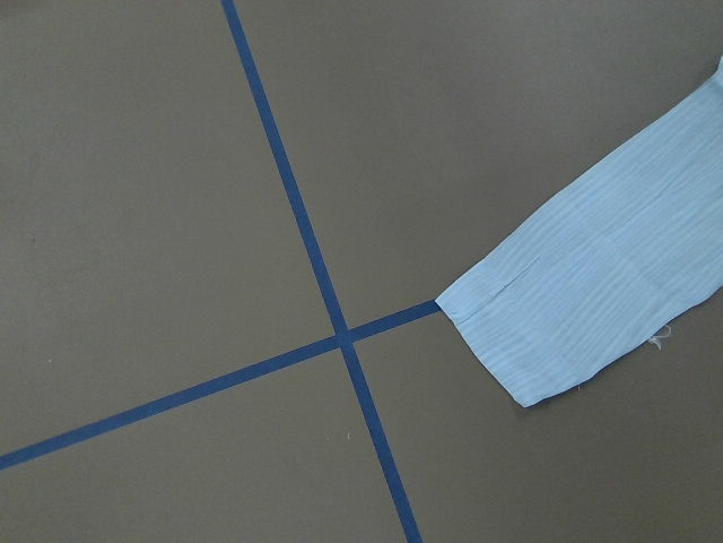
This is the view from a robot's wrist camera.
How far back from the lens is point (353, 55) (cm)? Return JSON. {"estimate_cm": 43.8}
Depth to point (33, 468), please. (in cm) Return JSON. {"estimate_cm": 39.2}
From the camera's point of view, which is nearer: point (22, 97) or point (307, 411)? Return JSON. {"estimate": "point (307, 411)"}
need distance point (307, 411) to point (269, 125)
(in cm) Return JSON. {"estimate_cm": 23.0}
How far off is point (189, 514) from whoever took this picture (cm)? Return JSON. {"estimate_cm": 38.2}
